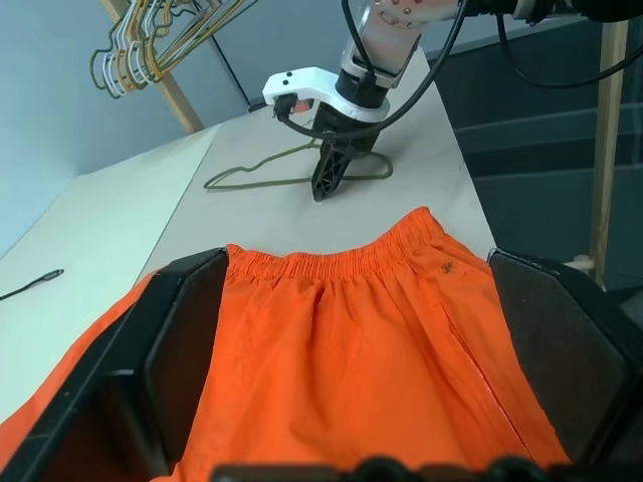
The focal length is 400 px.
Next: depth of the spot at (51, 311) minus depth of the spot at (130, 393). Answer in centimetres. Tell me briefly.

41.2 centimetres farther.

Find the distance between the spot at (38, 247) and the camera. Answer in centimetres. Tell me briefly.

Roughly 64.3 centimetres.

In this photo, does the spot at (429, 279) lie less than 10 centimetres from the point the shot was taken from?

No

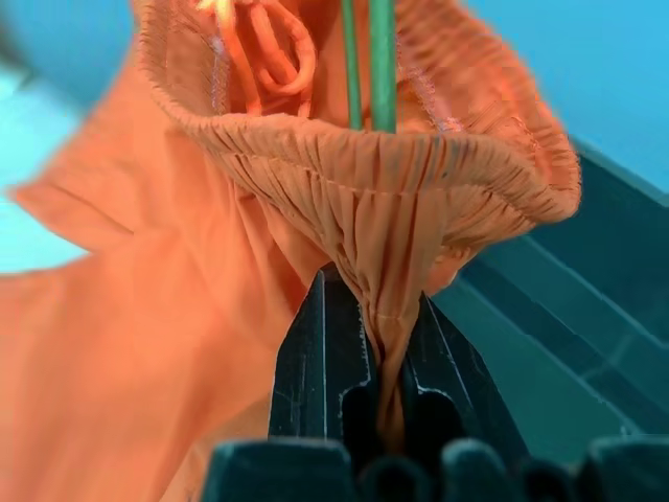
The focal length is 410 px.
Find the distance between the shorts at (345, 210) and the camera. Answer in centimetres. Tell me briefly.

Roughly 5.9 centimetres.

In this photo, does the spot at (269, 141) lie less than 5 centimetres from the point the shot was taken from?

No

